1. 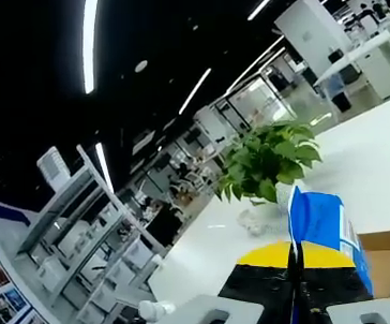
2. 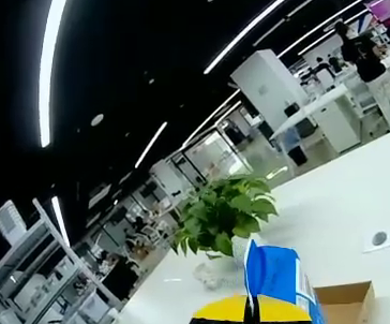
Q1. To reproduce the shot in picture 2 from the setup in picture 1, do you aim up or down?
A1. up

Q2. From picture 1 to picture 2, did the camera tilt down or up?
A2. up

